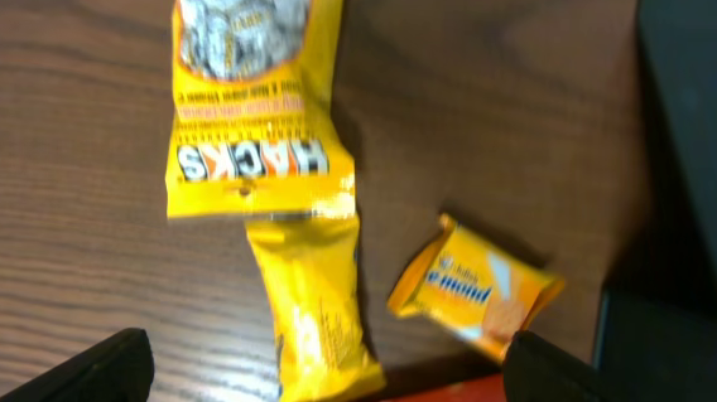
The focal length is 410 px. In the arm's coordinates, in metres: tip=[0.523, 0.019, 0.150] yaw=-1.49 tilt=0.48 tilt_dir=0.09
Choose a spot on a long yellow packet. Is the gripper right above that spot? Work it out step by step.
Long yellow packet: at (316, 308)
Spot straight below the gripper: (324, 274)
Offset right in the picture ≈ -0.004 m
Offset up in the picture ≈ -0.018 m
Picture right, in the arm's axes = (cos(yaw), sin(yaw)) = (cos(-1.49), sin(-1.49)) = (0.081, -0.997)
Picture up, in the arm's axes = (-sin(yaw), cos(yaw)) = (0.997, 0.081)
Move = offset right * picture right + offset up * picture up = -0.004 * (0.081, -0.997) + (-0.018) * (0.997, 0.081) = (-0.018, 0.003) m
Target = tip + move = (0.523, 0.019) + (-0.018, 0.003) = (0.505, 0.022) m
Length of the move = sqrt((-0.018)^2 + 0.003^2) = 0.018 m
Lined up (within 0.02 m)? 0.018 < 0.02, so yes
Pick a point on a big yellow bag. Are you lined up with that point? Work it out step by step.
Big yellow bag: at (254, 92)
Spot straight below the gripper: (324, 274)
Offset right in the picture ≈ -0.039 m
Offset up in the picture ≈ 0.096 m
Picture right, in the arm's axes = (cos(yaw), sin(yaw)) = (cos(-1.49), sin(-1.49)) = (0.081, -0.997)
Picture up, in the arm's axes = (-sin(yaw), cos(yaw)) = (0.997, 0.081)
Move = offset right * picture right + offset up * picture up = -0.039 * (0.081, -0.997) + 0.096 * (0.997, 0.081) = (0.093, 0.047) m
Target = tip + move = (0.523, 0.019) + (0.093, 0.047) = (0.616, 0.066) m
Length of the move = sqrt(0.093^2 + 0.047^2) = 0.104 m
Lined up (within 0.02 m)? 0.104 >= 0.02, so no
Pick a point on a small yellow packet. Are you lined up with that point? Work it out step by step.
Small yellow packet: at (472, 287)
Spot straight below the gripper: (324, 274)
Offset right in the picture ≈ 0.082 m
Offset up in the picture ≈ -0.008 m
Picture right, in the arm's axes = (cos(yaw), sin(yaw)) = (cos(-1.49), sin(-1.49)) = (0.081, -0.997)
Picture up, in the arm's axes = (-sin(yaw), cos(yaw)) = (0.997, 0.081)
Move = offset right * picture right + offset up * picture up = 0.082 * (0.081, -0.997) + (-0.008) * (0.997, 0.081) = (-0.001, -0.082) m
Target = tip + move = (0.523, 0.019) + (-0.001, -0.082) = (0.522, -0.063) m
Length of the move = sqrt((-0.001)^2 + (-0.082)^2) = 0.082 m
Lined up (within 0.02 m)? 0.082 >= 0.02, so no
